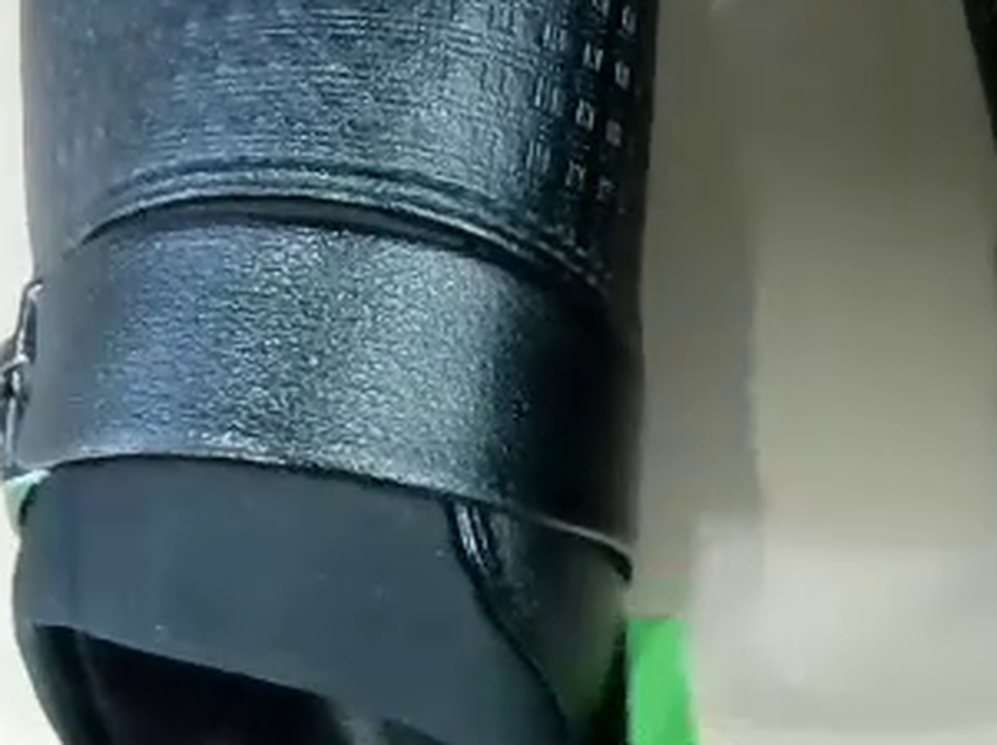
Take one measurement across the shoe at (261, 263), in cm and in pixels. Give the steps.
True size ≈ 6.4 cm
Edge pixels: (33, 254), (636, 280)
Apparent size = √((636 - 33)² + (280 - 254)²) = 604 px
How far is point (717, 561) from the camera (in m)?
0.21
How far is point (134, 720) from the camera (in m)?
0.12
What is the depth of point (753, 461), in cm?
20.0
